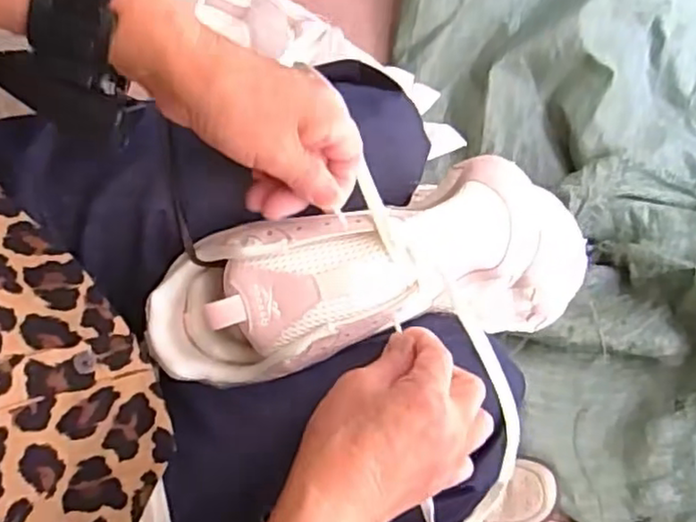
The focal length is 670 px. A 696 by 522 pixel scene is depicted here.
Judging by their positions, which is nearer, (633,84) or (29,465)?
(29,465)

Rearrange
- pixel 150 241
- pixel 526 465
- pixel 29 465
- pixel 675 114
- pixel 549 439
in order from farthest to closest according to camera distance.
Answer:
pixel 675 114, pixel 549 439, pixel 526 465, pixel 150 241, pixel 29 465

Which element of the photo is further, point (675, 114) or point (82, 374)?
point (675, 114)

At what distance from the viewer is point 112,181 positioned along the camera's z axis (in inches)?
16.07

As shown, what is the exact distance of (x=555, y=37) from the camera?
2.958ft

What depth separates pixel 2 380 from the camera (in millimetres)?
319

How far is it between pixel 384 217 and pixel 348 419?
12.8 centimetres

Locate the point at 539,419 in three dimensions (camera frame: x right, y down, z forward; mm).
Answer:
(242, 201, 859)

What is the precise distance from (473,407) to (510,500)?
0.456 m

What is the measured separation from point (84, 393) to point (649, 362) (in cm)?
73.0

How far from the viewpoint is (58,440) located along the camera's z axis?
1.136 feet

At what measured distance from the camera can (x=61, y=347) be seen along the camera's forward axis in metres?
0.349

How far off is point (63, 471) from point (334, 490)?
15.2 cm

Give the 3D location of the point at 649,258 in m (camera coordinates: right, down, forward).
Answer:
(0.379, -0.003, 0.853)

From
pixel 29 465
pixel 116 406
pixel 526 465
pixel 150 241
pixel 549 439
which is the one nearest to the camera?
pixel 29 465

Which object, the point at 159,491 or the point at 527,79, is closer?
the point at 159,491

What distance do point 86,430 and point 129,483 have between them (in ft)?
0.122

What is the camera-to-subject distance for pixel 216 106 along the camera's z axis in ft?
1.003

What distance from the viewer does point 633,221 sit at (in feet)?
2.894

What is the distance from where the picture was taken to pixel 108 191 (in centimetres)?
40.8

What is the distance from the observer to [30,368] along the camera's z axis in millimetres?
335

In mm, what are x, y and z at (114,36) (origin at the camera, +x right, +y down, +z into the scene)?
(-105, -101, 297)

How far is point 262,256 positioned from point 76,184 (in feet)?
0.422
